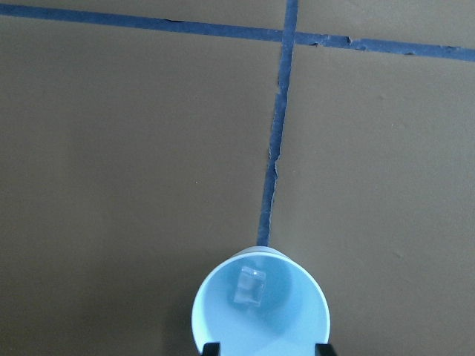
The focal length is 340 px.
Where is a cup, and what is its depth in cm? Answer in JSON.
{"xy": [260, 305], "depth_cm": 26.4}
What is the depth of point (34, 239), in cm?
28.3
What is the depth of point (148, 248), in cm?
27.9
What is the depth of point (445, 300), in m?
0.266
